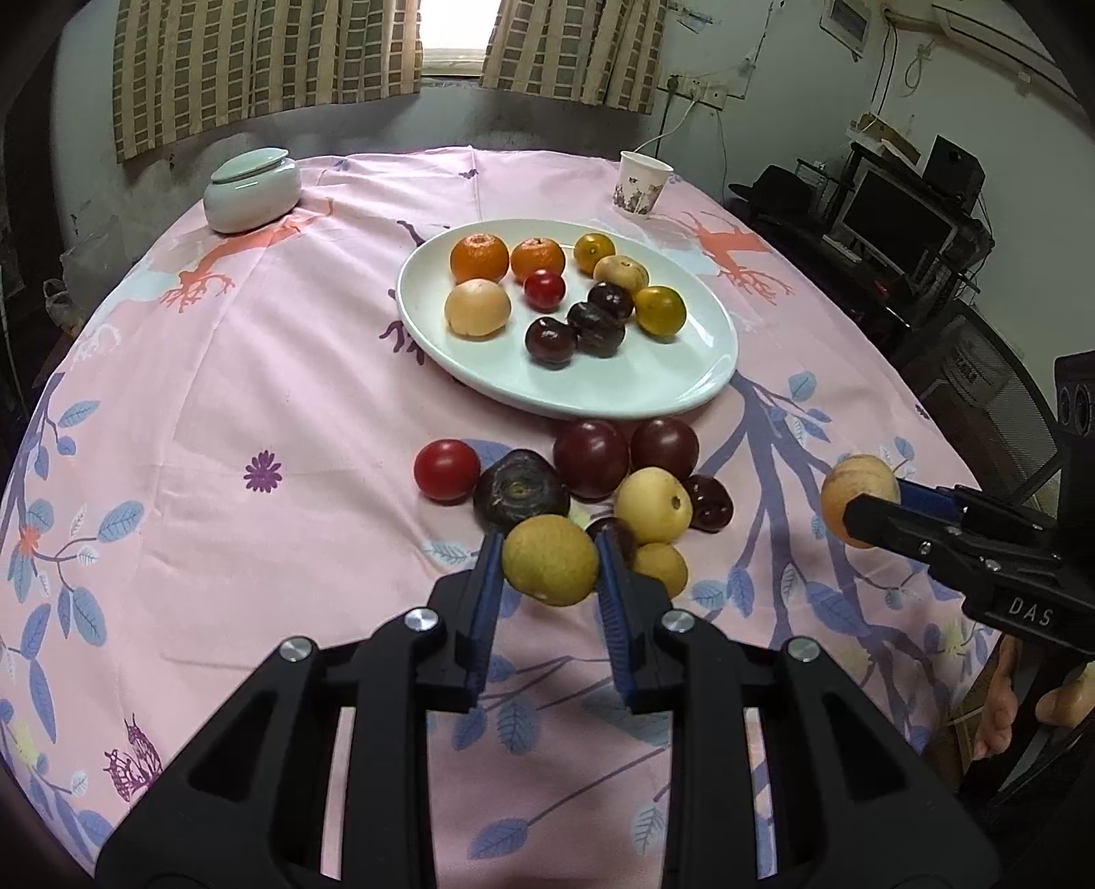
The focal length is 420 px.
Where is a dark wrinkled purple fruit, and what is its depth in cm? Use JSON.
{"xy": [519, 487], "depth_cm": 19.7}
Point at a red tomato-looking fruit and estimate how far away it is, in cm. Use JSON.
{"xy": [447, 469], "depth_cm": 19.3}
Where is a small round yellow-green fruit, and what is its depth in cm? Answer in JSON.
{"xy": [549, 560], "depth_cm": 10.8}
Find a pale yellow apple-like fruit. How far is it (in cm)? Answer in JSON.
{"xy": [651, 505], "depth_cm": 19.0}
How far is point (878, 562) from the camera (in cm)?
21.4
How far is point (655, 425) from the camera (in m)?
0.220
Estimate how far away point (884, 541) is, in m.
0.122
